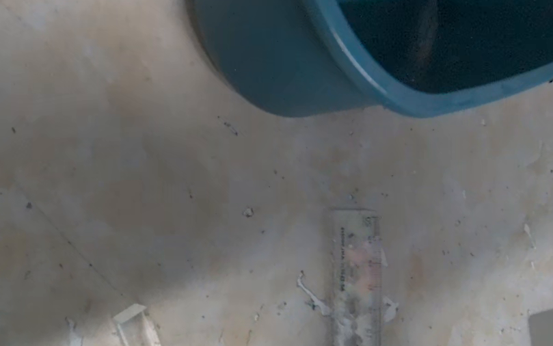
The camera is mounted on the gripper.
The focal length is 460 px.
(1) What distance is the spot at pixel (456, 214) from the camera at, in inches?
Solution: 10.9 in or so.
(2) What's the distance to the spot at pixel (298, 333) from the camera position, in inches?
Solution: Estimated at 7.6 in.
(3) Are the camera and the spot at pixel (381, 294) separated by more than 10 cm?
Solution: yes
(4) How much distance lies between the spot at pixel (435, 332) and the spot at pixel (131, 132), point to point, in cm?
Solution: The distance is about 19.0 cm.
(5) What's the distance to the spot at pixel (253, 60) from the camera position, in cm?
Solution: 15.9 cm, roughly.
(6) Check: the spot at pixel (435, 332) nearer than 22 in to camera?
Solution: yes
